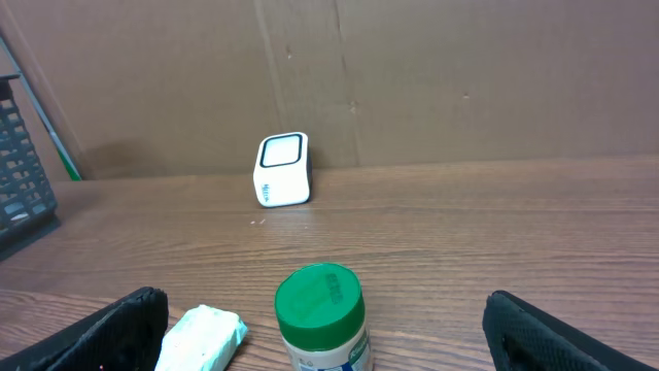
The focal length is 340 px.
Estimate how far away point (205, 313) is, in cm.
32.1
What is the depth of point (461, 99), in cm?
54.3
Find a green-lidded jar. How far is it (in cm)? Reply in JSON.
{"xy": [319, 298], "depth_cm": 24.1}
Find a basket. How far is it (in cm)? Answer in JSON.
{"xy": [28, 204], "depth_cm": 58.7}
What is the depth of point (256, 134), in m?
0.695
